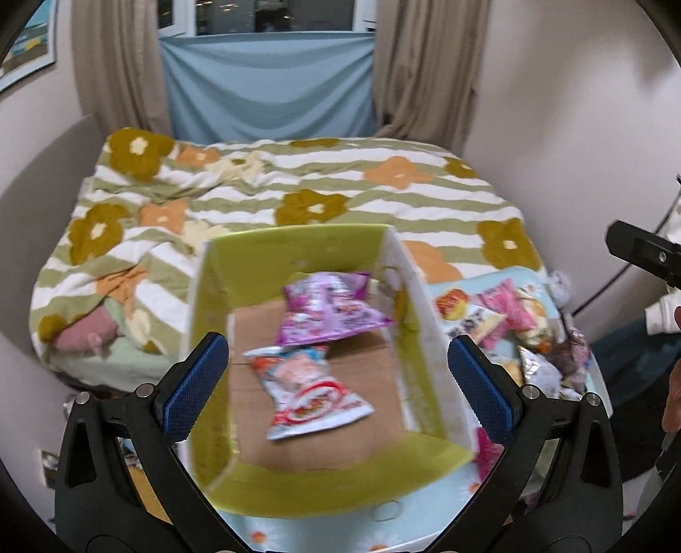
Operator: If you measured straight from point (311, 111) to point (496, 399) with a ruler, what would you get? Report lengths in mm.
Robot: 1556
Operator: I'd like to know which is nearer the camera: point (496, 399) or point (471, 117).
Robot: point (496, 399)
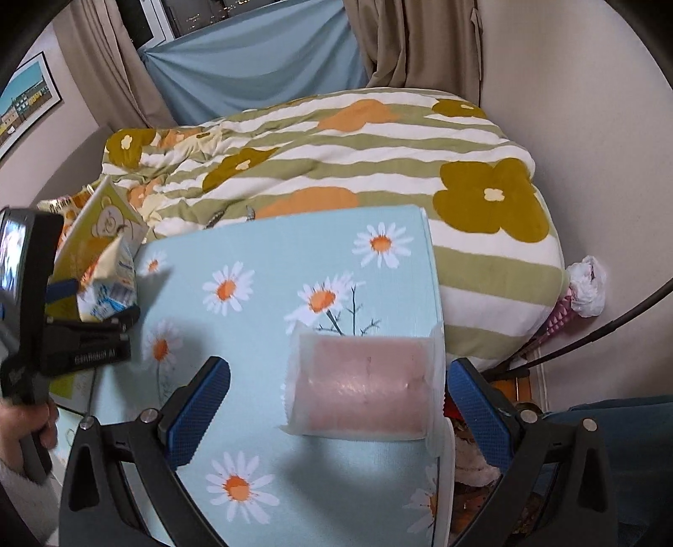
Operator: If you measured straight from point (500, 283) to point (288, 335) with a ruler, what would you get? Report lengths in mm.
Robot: 379
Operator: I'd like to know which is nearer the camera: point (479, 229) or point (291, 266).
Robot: point (291, 266)
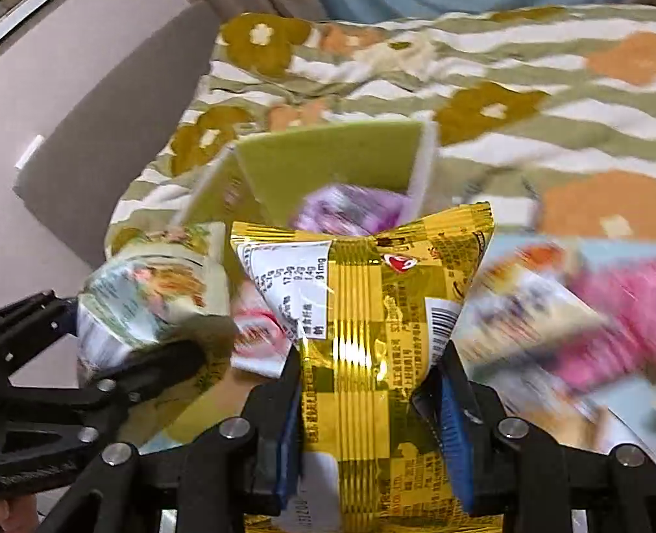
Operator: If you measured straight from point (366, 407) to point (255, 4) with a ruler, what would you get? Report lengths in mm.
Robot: 1647
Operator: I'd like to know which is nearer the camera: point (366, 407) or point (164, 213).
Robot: point (366, 407)
